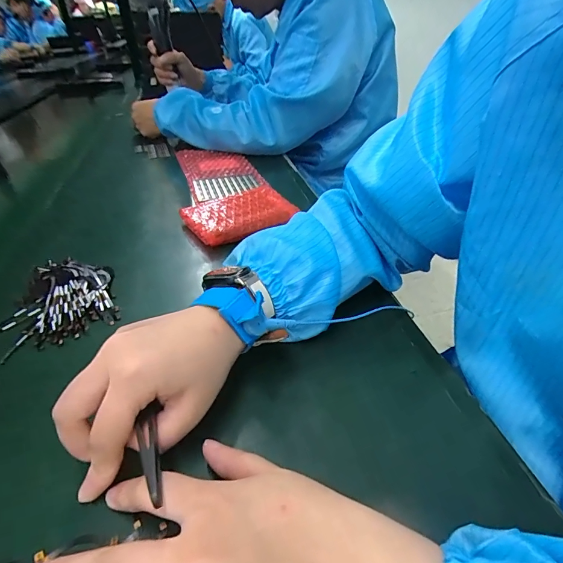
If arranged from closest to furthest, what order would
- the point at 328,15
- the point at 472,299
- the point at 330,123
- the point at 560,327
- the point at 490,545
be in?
the point at 490,545 < the point at 560,327 < the point at 472,299 < the point at 328,15 < the point at 330,123

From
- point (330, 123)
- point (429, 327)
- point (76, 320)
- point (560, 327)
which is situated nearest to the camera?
point (560, 327)

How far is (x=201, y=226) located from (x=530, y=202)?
325 mm

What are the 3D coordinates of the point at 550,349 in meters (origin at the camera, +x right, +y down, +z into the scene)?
(0.159, 0.040, 0.216)

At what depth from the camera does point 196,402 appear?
21.2 centimetres

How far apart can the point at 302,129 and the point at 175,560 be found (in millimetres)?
662

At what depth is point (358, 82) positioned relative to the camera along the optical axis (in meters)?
0.656

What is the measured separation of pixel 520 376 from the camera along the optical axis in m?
0.246

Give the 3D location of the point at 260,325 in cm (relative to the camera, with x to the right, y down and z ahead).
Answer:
(-1.4, 2.9, 24.4)

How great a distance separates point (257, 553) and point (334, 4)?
2.328 ft

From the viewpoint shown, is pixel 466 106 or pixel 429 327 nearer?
pixel 466 106

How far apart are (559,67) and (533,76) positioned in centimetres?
1.0

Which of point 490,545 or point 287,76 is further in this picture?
point 287,76

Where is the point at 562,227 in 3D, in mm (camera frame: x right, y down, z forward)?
(155, -30, 201)

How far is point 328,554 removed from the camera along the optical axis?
139mm

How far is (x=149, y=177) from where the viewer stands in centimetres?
59.1

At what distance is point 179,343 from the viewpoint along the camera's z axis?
224mm

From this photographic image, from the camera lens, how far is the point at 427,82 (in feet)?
0.832

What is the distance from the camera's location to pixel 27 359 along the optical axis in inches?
11.28

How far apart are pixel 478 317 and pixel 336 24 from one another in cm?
56.3

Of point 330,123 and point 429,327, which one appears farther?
point 429,327

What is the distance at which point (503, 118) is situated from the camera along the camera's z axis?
19.0 cm

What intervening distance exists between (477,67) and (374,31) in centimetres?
50.2
